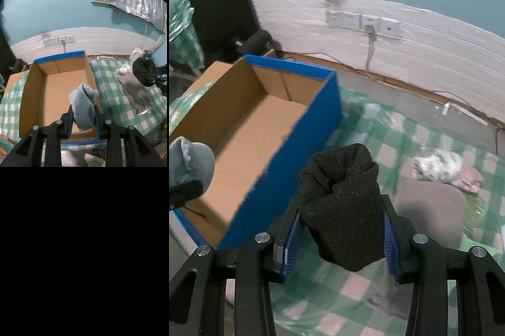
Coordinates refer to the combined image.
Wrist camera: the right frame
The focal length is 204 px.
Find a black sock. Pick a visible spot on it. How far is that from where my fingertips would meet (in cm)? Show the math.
Where the fingertips would meet: pixel (342, 205), depth ≈ 12.9 cm
Black sock: pixel (340, 199), depth ≈ 9.7 cm
Forward = object depth − fingertip depth = 9.7 − 12.9 = -3.2 cm
Right of the fingertips ≈ -0.2 cm
Down from the fingertips ≈ -1.2 cm
Total distance = √(forward² + right² + down²) = √((-3.2)² + (-0.2)² + (-1.2)²) = 3.4 cm
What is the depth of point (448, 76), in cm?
74.0
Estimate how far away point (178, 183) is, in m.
0.135
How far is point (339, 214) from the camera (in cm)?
9.7
